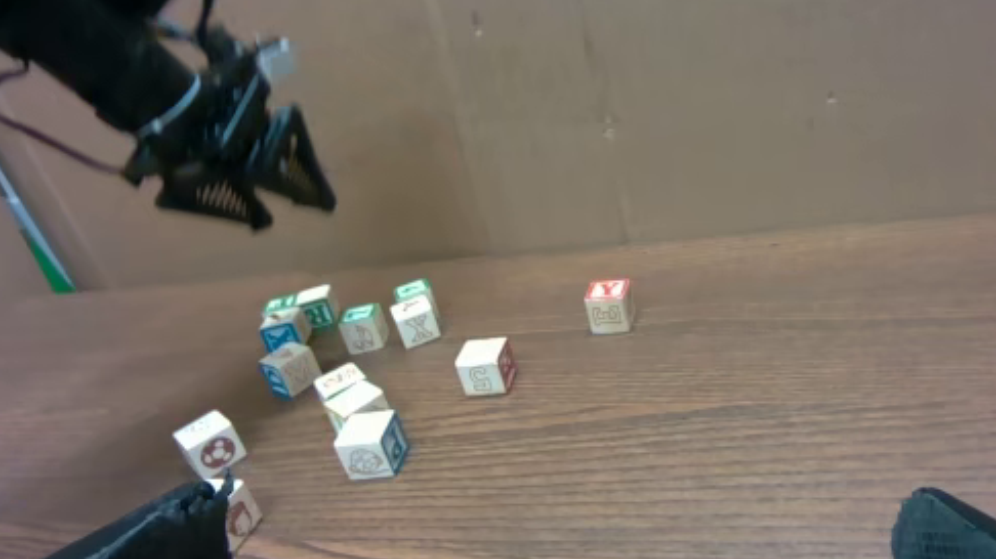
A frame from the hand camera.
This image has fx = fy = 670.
how far forward along the gripper's axis is the small pale cube at (x=208, y=441) relative to the finger tips
(Unit: inches) Return JSON.
Answer:
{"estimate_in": 10.7}
In which lateral direction, left or right, does the small pale cube at (x=208, y=441) sit relative to the gripper? Return JSON.
Answer:
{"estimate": "left"}
